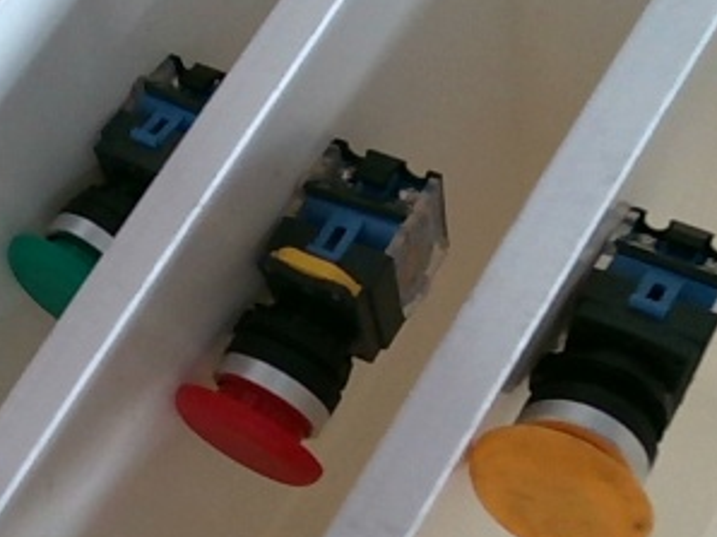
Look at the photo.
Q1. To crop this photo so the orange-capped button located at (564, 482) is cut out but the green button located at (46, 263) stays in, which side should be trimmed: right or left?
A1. Right.

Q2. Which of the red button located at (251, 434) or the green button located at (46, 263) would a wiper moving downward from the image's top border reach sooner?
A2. The green button.

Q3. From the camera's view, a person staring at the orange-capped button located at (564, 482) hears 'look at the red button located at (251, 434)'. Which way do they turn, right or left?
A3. Left.

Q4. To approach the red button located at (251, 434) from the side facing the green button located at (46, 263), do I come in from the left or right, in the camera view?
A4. Left.

